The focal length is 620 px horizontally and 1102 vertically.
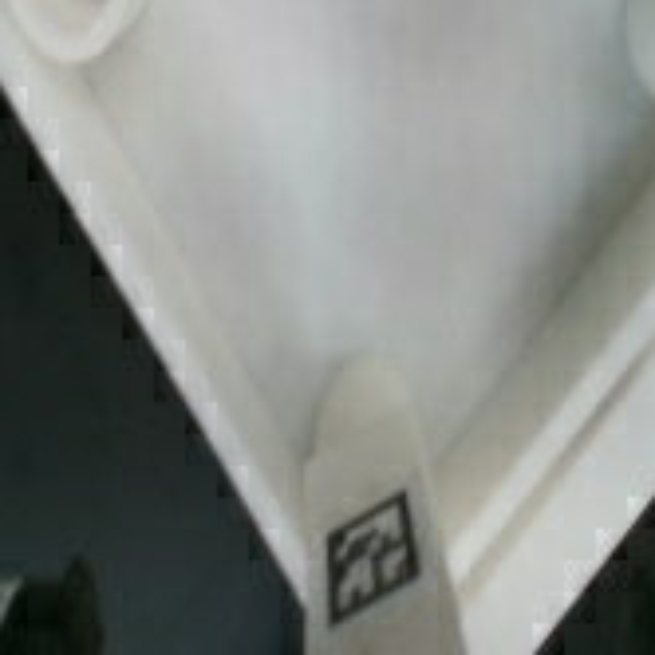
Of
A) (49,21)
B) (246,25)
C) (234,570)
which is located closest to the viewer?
(49,21)

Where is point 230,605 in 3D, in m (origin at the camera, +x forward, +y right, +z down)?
(0.211, -0.033, 0.053)

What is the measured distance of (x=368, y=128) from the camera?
178 millimetres

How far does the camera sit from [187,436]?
0.20 m

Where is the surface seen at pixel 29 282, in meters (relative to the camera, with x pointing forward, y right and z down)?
(0.187, -0.090, -0.008)

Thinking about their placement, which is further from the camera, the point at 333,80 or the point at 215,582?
the point at 215,582

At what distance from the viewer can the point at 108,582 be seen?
209 mm

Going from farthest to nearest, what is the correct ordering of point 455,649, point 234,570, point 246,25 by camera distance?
point 234,570
point 246,25
point 455,649

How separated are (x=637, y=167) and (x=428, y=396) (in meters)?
0.07

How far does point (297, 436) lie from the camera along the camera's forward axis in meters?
0.20

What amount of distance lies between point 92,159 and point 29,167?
30 millimetres

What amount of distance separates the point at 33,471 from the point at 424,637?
13.7cm

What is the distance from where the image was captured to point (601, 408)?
16.8 cm

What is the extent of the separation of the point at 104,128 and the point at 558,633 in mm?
174

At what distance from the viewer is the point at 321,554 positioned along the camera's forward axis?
15.0 cm

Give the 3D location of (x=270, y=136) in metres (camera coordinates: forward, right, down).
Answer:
(0.178, -0.016, -0.031)

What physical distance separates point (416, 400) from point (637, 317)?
63 millimetres

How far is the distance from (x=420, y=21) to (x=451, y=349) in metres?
0.06

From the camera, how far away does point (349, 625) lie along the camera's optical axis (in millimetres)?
132

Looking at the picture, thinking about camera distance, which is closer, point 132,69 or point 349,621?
point 349,621

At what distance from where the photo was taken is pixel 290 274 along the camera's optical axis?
0.19 metres

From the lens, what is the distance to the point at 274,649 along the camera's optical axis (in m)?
0.22

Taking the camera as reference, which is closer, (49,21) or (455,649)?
(455,649)
